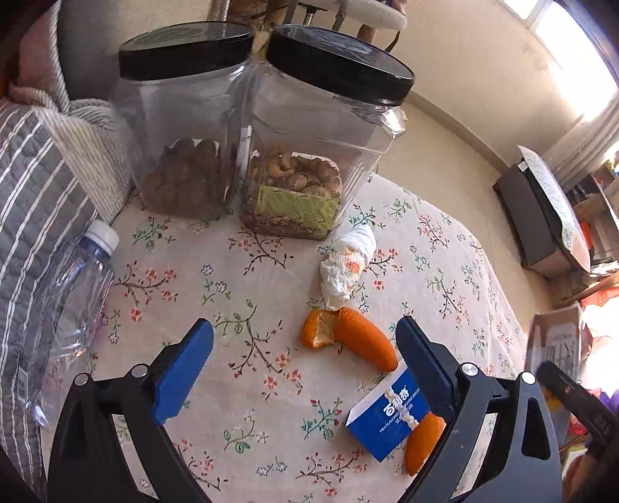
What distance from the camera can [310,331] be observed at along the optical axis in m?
0.17

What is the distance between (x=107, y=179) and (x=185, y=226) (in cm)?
8.9

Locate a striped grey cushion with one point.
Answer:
[35,201]

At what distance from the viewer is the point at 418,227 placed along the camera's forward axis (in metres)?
0.27

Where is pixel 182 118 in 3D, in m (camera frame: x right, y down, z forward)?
(-0.076, -0.086, 0.116)

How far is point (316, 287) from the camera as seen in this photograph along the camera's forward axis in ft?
0.67

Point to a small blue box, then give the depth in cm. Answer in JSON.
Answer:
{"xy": [391, 416], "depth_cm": 15.2}

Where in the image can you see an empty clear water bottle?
[66,306]

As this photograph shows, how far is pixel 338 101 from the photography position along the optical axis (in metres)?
0.10

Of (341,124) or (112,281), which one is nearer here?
(341,124)

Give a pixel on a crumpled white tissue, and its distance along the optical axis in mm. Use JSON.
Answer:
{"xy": [346, 263], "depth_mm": 189}

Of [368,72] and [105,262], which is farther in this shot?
[105,262]

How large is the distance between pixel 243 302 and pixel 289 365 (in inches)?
2.39

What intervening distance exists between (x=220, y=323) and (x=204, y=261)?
0.05 meters

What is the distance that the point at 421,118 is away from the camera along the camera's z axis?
1124 millimetres

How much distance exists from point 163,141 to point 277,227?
11.9cm

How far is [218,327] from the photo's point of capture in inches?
6.63

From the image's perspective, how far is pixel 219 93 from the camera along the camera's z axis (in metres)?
0.11

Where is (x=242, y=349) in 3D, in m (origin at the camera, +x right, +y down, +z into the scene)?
(-0.047, 0.070, 0.167)

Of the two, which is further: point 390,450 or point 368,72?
point 390,450

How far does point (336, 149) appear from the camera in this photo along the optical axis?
5.62 inches
